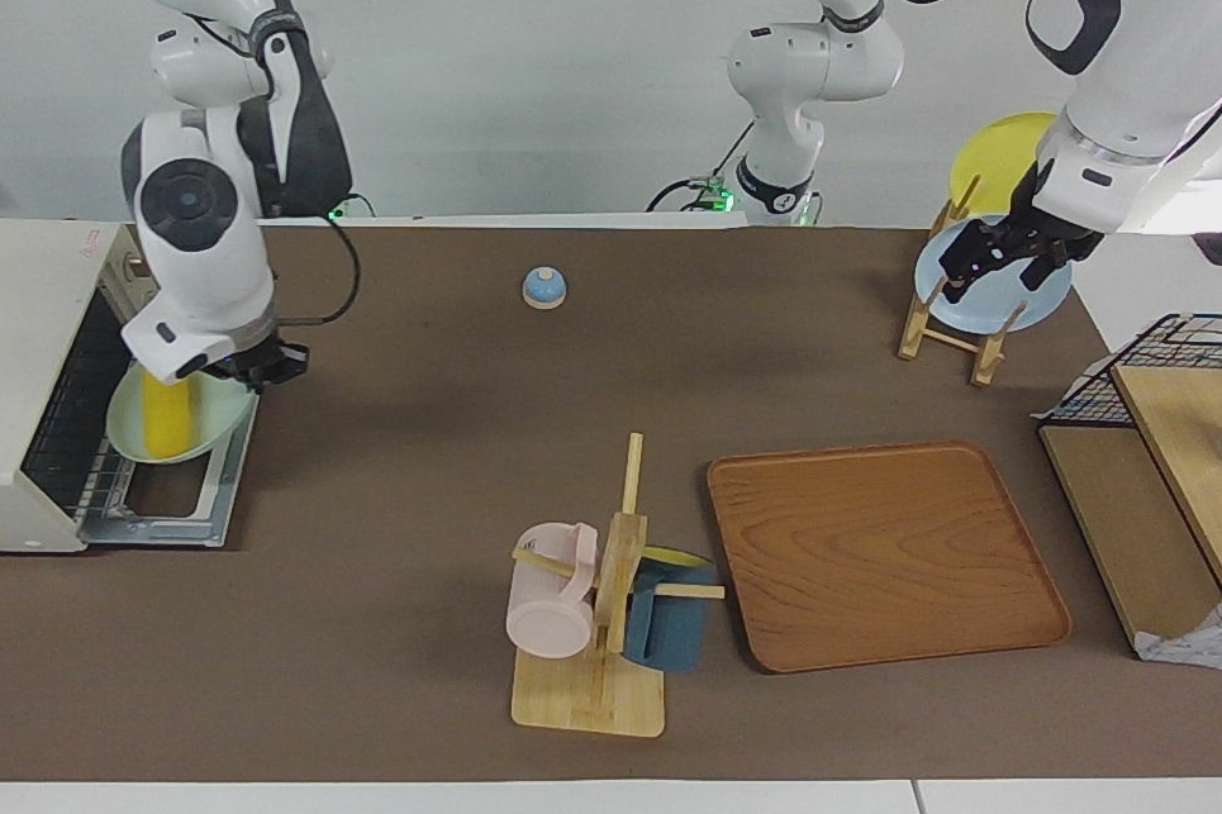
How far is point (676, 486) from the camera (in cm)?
98.4
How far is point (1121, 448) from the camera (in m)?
1.007
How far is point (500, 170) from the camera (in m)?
1.934
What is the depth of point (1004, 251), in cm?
73.6
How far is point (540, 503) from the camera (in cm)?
96.6
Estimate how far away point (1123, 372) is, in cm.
91.1
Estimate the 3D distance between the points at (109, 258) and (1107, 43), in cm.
100.3
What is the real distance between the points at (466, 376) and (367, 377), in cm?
13.6
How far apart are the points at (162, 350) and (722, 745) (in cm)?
66.6
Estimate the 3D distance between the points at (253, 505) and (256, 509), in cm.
0.6
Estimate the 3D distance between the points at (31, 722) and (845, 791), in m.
0.836
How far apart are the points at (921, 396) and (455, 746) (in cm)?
75.5
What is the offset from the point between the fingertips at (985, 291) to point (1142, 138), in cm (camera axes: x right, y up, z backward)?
-0.5, 9.4, 21.3
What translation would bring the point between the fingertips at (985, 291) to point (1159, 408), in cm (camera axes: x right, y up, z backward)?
23.2, -12.4, -6.3
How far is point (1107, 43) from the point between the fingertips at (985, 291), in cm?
27.4
